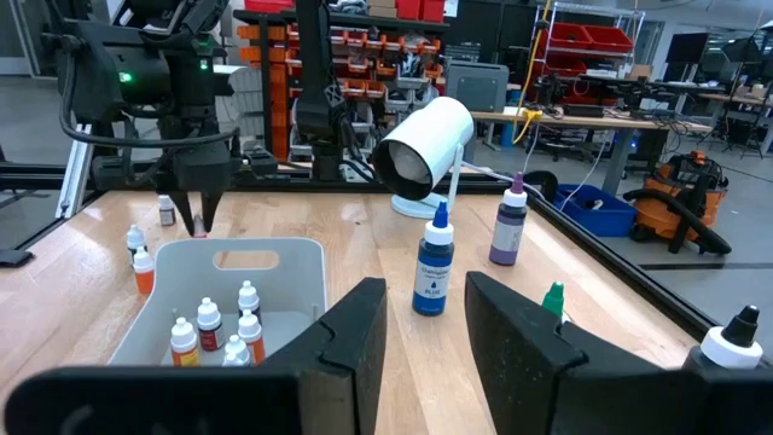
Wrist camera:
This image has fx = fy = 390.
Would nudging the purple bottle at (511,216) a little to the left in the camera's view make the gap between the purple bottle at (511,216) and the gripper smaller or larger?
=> smaller
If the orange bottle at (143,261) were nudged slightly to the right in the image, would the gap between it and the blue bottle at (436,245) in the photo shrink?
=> yes
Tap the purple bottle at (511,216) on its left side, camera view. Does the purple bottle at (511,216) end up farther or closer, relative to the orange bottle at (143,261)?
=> farther
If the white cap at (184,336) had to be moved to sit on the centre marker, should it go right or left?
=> right
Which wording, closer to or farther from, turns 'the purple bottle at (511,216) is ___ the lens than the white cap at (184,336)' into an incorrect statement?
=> closer to
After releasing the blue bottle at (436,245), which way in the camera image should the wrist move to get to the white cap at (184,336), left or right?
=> left
